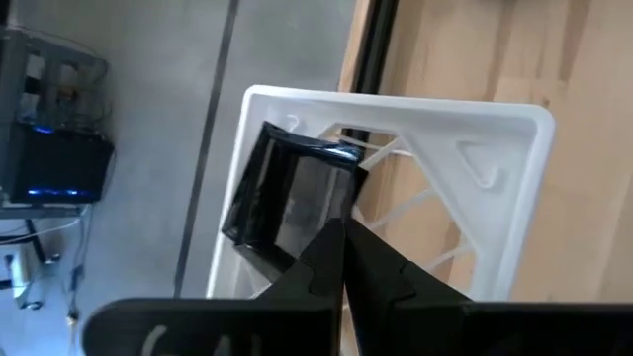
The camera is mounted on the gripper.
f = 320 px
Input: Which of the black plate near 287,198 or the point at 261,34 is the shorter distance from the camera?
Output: black plate near 287,198
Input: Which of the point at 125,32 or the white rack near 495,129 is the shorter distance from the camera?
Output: white rack near 495,129
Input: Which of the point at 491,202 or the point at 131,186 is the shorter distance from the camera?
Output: point at 491,202
